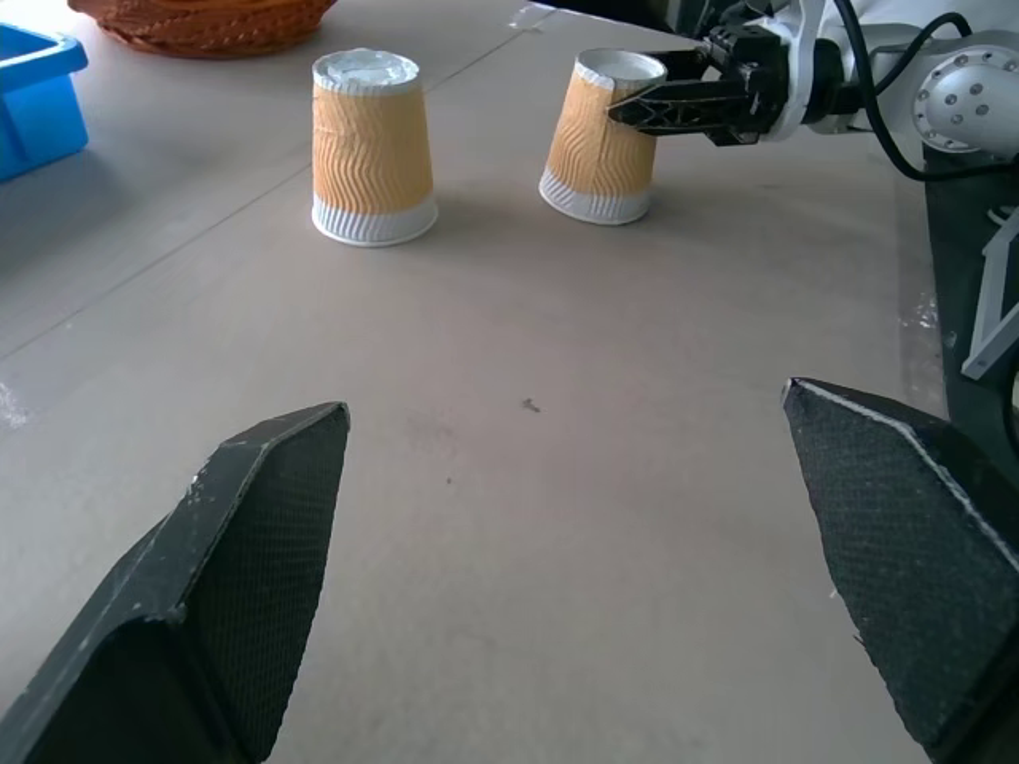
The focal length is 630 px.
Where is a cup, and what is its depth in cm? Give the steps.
Pixel: (373, 199)
Endpoints: (374, 51), (374, 245)
Size in the image = 245 − 51 = 194 px
Actual size ≈ 10.2 cm
Depth = focal length × actual size ÷ size in the image = 630 × 10.2 ÷ 194 = 33.1 cm
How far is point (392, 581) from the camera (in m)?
0.208
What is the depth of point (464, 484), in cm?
23.9
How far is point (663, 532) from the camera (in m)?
0.231
